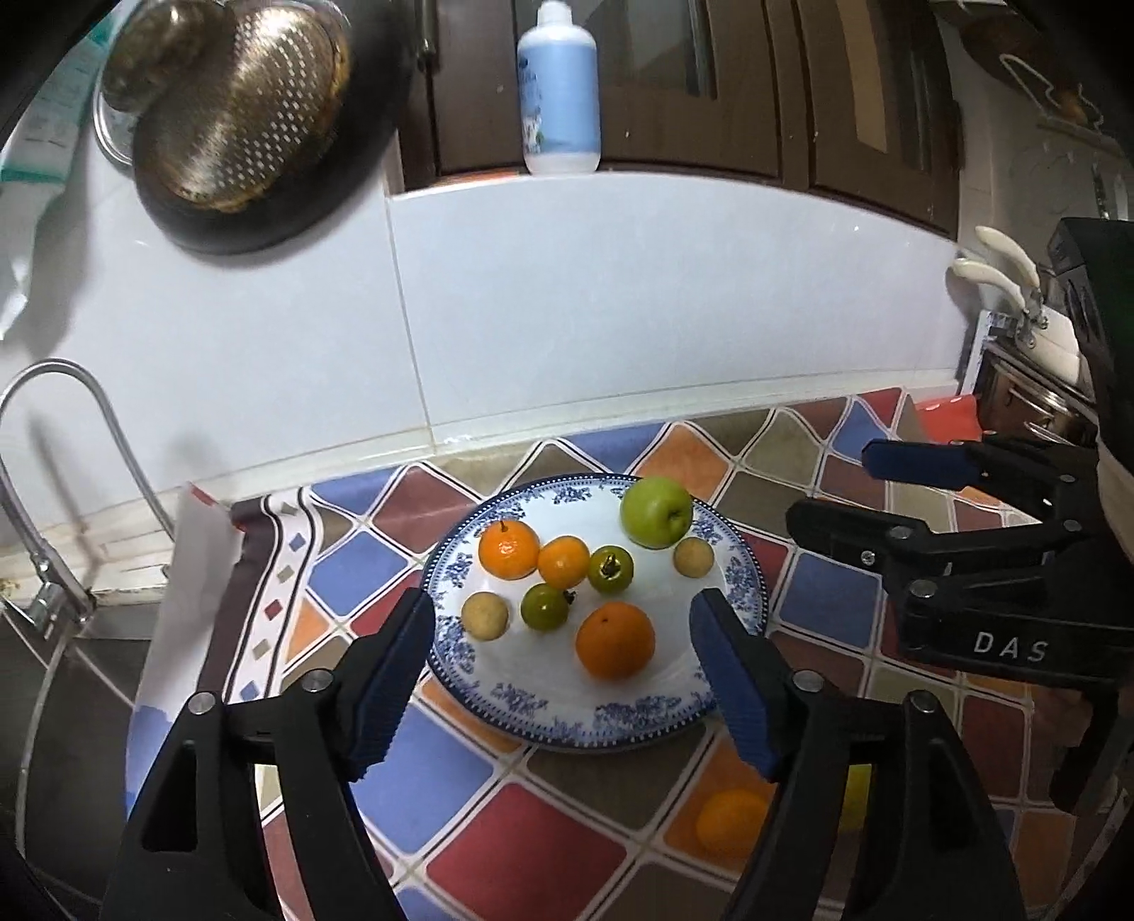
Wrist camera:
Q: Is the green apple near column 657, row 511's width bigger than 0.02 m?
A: yes
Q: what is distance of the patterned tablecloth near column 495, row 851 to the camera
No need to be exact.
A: about 6 in
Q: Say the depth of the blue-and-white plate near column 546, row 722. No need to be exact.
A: about 8 in
